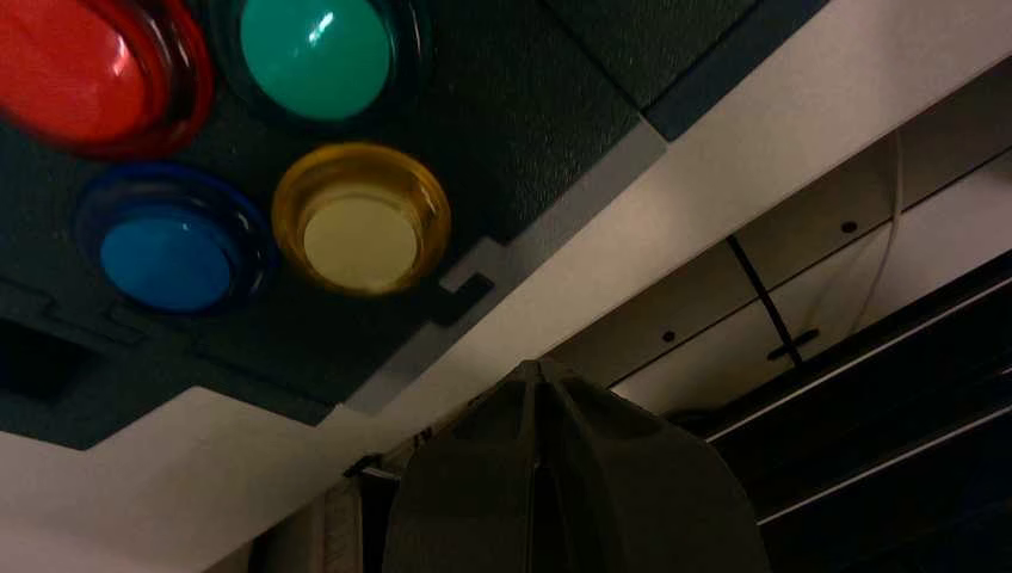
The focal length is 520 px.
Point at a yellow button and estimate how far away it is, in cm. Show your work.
Pixel: (359, 214)
Opposite edges: (273, 204), (447, 233)
Apparent span = sqrt((447 - 273)**2 + (233 - 204)**2) = 176 px
Physical span ~ 3.1 cm
Distance from the camera = focal length * physical span / apparent span = 520 * 3.1 / 176 = 9.2 cm
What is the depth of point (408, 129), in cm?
8.7
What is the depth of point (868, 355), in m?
0.29
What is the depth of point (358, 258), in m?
0.09
